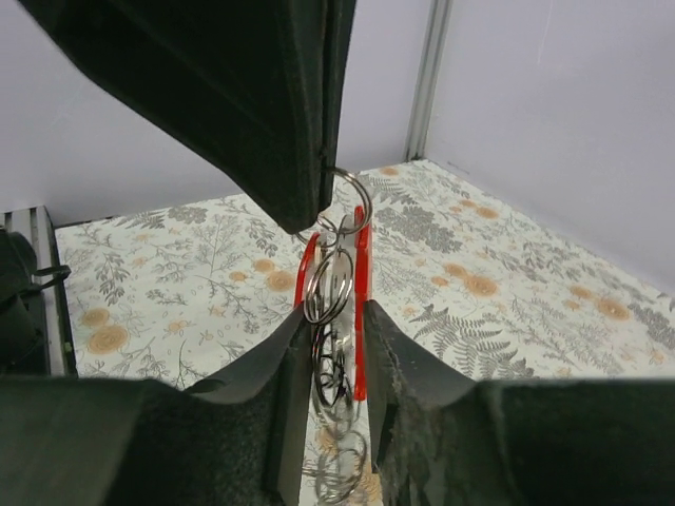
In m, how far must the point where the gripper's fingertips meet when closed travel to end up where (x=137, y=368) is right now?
0.33

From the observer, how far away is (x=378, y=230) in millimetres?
648

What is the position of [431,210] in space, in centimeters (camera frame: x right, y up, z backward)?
(15.7, 8.2, -71.7)

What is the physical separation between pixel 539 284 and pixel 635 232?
7.44 inches

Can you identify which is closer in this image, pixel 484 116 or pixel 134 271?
pixel 134 271

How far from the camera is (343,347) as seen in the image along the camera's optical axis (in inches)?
5.71

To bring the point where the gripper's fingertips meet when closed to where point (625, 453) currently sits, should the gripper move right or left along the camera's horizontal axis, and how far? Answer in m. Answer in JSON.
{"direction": "right", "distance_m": 0.022}

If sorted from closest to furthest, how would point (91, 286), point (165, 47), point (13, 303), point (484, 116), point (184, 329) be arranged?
point (165, 47) → point (13, 303) → point (184, 329) → point (91, 286) → point (484, 116)

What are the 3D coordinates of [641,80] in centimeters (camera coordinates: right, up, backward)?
(41.3, 24.3, -56.0)

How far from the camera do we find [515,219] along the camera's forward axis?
715 mm

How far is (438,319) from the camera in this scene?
492 mm

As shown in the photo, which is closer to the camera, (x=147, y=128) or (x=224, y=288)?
(x=224, y=288)

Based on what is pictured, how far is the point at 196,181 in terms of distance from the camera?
0.73 metres

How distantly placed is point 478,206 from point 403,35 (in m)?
0.36

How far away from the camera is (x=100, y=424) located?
0.03 meters

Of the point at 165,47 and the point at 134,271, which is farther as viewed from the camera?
the point at 134,271

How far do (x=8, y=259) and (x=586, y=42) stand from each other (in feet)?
2.49

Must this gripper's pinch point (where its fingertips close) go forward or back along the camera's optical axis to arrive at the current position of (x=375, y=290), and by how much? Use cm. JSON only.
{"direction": "forward", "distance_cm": 37.7}

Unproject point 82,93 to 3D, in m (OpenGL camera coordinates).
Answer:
(-0.360, 0.229, -0.569)

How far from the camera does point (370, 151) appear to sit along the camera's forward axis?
2.956ft

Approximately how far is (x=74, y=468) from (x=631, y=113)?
0.73 m

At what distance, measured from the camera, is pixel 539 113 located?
692 mm

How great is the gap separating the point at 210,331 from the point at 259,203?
1.166 ft

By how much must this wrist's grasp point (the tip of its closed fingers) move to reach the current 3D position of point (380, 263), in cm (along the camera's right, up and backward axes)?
(5.5, 1.1, -42.6)

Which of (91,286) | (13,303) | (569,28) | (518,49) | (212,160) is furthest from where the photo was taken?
(518,49)

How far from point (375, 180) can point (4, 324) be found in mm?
605

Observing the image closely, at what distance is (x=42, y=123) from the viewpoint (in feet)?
1.85
